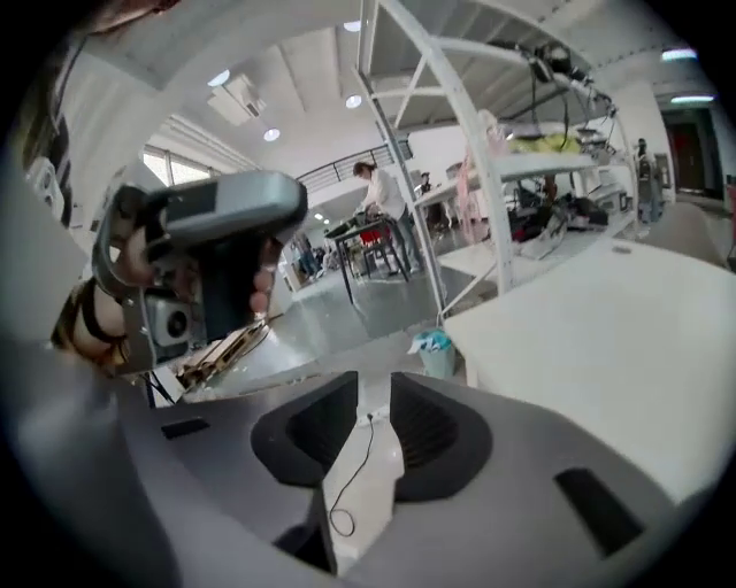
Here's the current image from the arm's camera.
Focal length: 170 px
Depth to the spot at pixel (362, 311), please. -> By my estimate, the spot at pixel (362, 311) is 1.63 m from the camera.
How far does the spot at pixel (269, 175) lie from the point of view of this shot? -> Seen from the camera, the spot at pixel (269, 175) lies at a depth of 0.08 m.
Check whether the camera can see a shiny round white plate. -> no
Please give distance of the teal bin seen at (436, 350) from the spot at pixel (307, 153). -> Taking depth into account, the teal bin seen at (436, 350) and the spot at pixel (307, 153) are 7.25 m apart.
